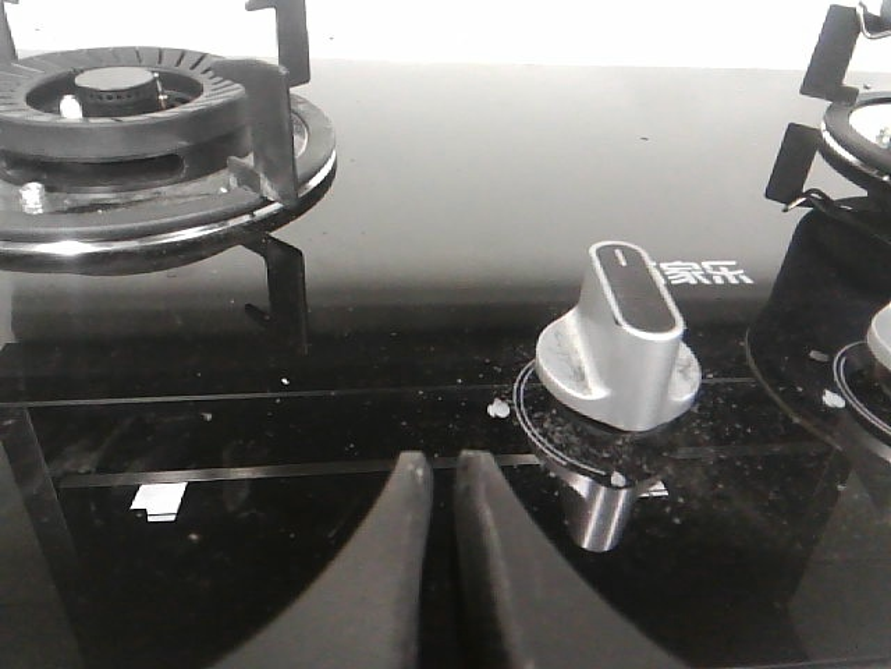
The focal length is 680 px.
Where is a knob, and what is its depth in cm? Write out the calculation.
Position in the image: (614, 358)
Edge pixels: (589, 415), (663, 285)
Size in the image = √((663 - 589)² + (415 - 285)²) = 150 px
Actual size ≈ 3.7 cm
Distance from the camera = focal length × actual size / size in the image = 680 × 3.7 / 150 = 16.8 cm
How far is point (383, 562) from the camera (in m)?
0.079
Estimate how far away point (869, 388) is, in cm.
20.4
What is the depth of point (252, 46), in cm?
54.5
